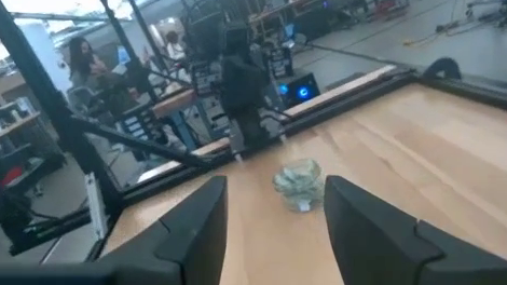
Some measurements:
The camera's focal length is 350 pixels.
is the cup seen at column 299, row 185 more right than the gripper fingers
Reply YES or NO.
YES.
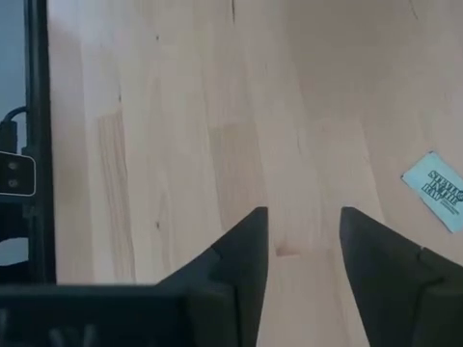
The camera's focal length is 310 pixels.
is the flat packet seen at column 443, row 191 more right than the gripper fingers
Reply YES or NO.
YES.
